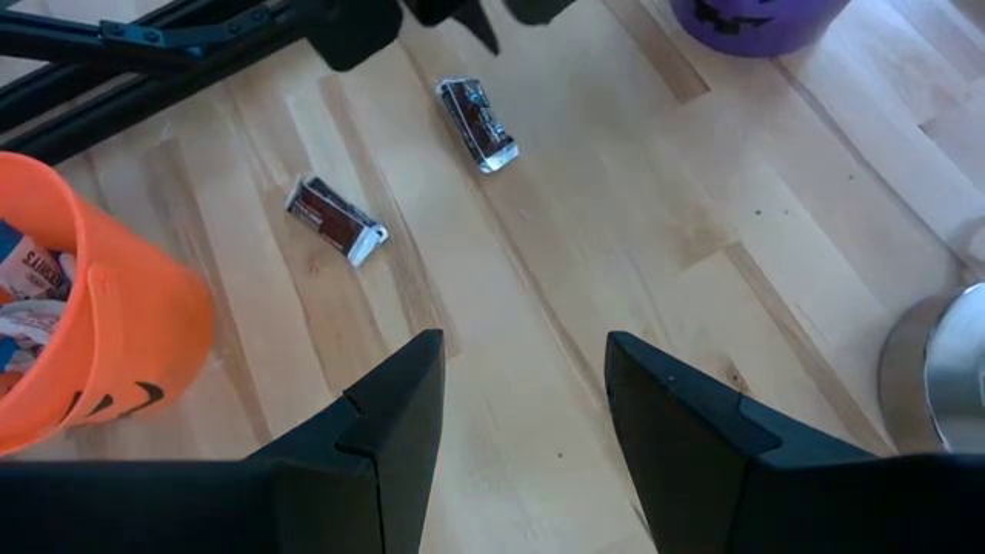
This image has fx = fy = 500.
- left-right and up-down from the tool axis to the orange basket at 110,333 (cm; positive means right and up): (-19, -5)
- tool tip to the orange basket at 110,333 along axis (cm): 11
